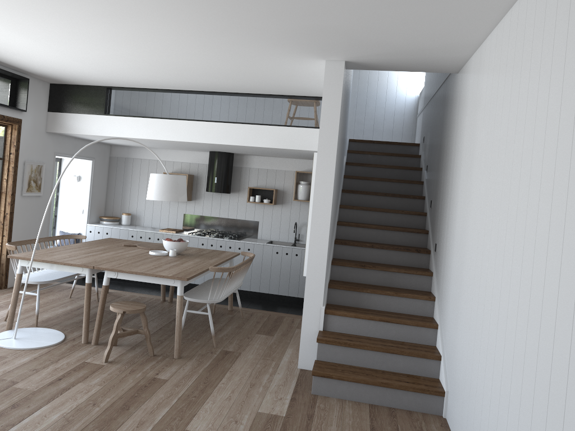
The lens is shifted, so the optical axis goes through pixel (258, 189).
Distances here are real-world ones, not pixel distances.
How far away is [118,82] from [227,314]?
11.0ft

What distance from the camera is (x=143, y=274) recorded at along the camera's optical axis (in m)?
4.59

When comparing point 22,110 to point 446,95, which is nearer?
point 446,95

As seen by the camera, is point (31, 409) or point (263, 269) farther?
point (263, 269)

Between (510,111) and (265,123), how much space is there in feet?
13.0

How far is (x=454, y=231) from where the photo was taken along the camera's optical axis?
13.5ft

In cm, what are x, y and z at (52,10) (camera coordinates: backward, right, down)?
(-380, -159, -137)

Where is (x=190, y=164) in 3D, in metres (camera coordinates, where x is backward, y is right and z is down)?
(-8.65, -1.20, -0.43)

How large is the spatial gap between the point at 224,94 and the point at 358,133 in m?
2.55

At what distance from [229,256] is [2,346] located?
2596 millimetres

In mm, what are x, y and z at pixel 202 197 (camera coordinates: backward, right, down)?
(-8592, -967, 154)

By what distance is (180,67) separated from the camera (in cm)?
535

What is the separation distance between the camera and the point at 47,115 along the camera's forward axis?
7.09 metres

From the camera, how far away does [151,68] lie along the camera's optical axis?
5523 millimetres

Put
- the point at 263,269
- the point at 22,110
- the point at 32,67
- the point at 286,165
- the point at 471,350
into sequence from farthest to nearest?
the point at 286,165 → the point at 263,269 → the point at 22,110 → the point at 32,67 → the point at 471,350

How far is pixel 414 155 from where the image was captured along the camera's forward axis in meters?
6.77

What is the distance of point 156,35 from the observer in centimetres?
424

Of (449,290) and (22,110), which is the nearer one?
(449,290)

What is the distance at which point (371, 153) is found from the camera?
6.89 m

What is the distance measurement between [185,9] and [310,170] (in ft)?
16.5

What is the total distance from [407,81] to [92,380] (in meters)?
6.36

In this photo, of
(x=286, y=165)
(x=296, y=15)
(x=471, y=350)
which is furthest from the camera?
(x=286, y=165)

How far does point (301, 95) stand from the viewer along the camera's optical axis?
6.37 metres
